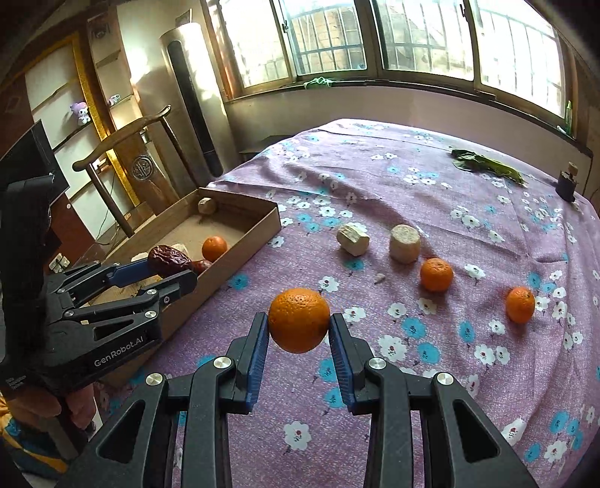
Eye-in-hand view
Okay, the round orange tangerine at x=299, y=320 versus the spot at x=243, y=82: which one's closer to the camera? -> The round orange tangerine at x=299, y=320
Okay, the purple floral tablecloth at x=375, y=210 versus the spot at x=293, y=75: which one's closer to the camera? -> The purple floral tablecloth at x=375, y=210
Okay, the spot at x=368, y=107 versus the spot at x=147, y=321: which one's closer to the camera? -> The spot at x=147, y=321
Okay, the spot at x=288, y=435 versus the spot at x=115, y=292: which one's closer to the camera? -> The spot at x=288, y=435
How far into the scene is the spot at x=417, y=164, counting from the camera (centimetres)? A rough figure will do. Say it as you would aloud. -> Thirty-nine centimetres
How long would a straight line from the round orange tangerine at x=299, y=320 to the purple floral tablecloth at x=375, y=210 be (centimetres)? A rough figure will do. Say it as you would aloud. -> Twenty-three centimetres
